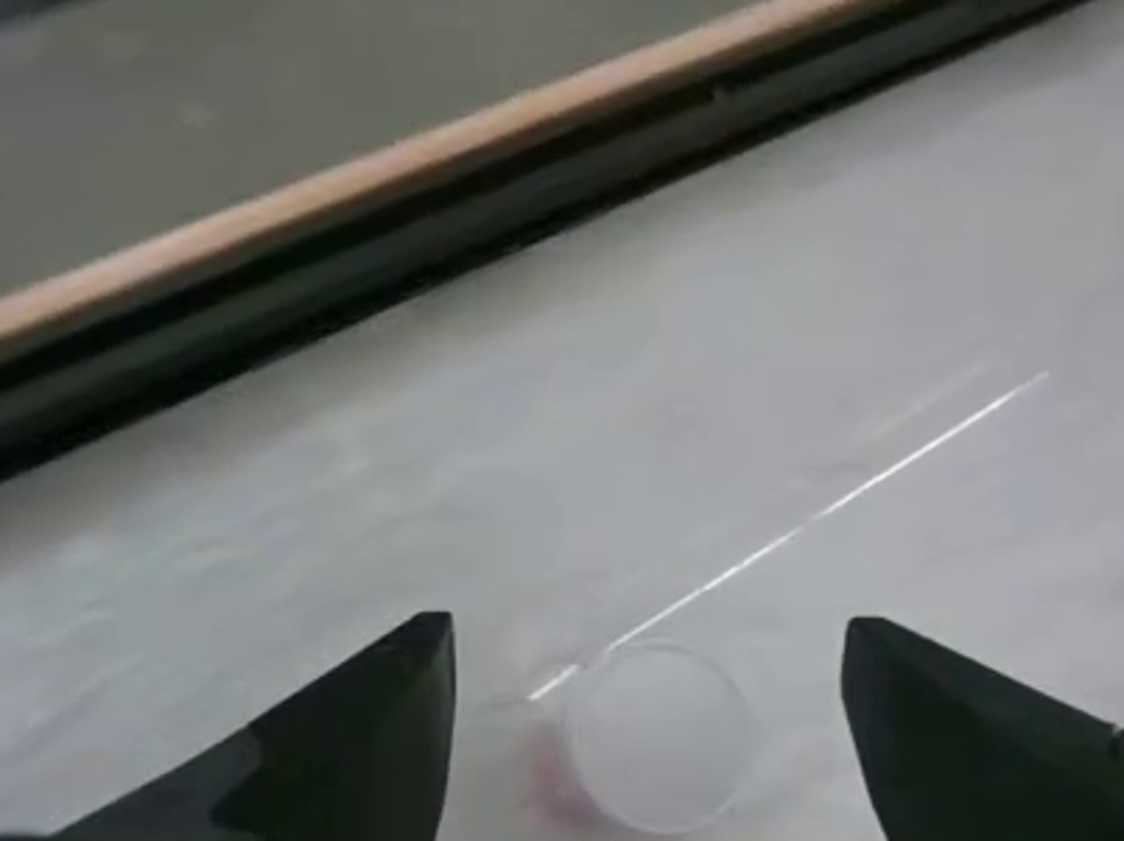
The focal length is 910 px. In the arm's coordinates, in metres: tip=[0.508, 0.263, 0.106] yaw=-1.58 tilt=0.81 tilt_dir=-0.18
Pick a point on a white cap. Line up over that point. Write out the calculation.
White cap: at (655, 739)
Going straight down, the gripper lands at: (553, 759)
Offset right in the picture ≈ 0.021 m
Offset up in the picture ≈ 0.004 m
Picture right, in the arm's axes = (cos(yaw), sin(yaw)) = (cos(-1.58), sin(-1.58)) = (-0.009, -1.000)
Picture up, in the arm's axes = (-sin(yaw), cos(yaw)) = (1.000, -0.009)
Move = offset right × picture right + offset up × picture up = 0.021 × (-0.009, -1.000) + 0.004 × (1.000, -0.009) = (0.004, -0.021) m
Goal = tip + move = (0.508, 0.263) + (0.004, -0.021) = (0.512, 0.242) m
Length of the move = √(0.004² + (-0.021)²) = 0.021 m
Lined up already (within 0.02 m)? 0.021 ≥ 0.02, so no
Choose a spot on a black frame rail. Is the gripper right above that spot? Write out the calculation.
Black frame rail: at (230, 347)
Going straight down, the gripper lands at: (553, 759)
Offset right in the picture ≈ -0.074 m
Offset up in the picture ≈ 0.086 m
Picture right, in the arm's axes = (cos(yaw), sin(yaw)) = (cos(-1.58), sin(-1.58)) = (-0.009, -1.000)
Picture up, in the arm's axes = (-sin(yaw), cos(yaw)) = (1.000, -0.009)
Move = offset right × picture right + offset up × picture up = -0.074 × (-0.009, -1.000) + 0.086 × (1.000, -0.009) = (0.087, 0.073) m
Goal = tip + move = (0.508, 0.263) + (0.087, 0.073) = (0.595, 0.336) m
Length of the move = √(0.087² + 0.073²) = 0.114 m
Lined up (within 0.02 m)? 0.114 ≥ 0.02, so no
